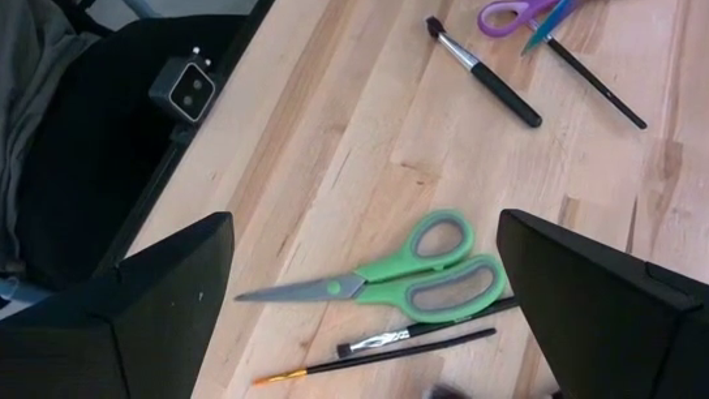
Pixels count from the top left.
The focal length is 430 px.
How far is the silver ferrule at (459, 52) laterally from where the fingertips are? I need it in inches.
Right by 3.7in
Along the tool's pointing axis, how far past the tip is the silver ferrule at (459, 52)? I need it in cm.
27.8cm
